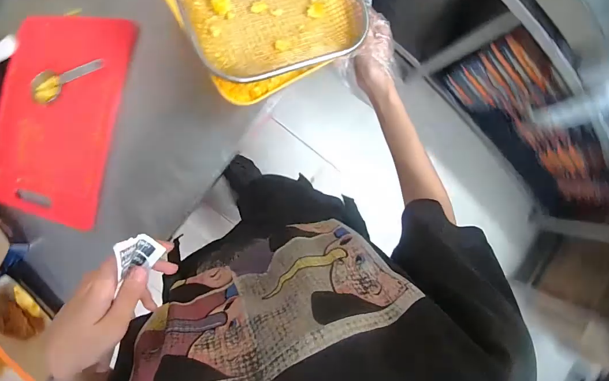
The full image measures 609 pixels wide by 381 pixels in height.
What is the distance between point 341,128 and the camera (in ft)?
5.00

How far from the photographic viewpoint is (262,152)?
49.86 inches

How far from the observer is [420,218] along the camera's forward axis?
38.8 cm

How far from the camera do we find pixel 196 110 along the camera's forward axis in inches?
20.32

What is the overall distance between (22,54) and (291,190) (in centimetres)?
62.8

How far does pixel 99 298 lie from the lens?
0.23 metres

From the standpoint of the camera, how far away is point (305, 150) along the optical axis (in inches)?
51.45

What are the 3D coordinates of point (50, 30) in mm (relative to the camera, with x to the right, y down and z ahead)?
(-419, -269, 444)

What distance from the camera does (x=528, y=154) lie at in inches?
51.03

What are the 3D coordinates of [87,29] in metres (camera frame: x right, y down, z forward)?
(-0.347, -0.264, 0.462)

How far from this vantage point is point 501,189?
145.4cm

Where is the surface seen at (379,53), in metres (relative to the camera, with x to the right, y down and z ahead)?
(0.098, -0.163, 0.410)

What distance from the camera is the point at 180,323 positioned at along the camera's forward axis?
0.28 meters

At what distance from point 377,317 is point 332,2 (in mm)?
382
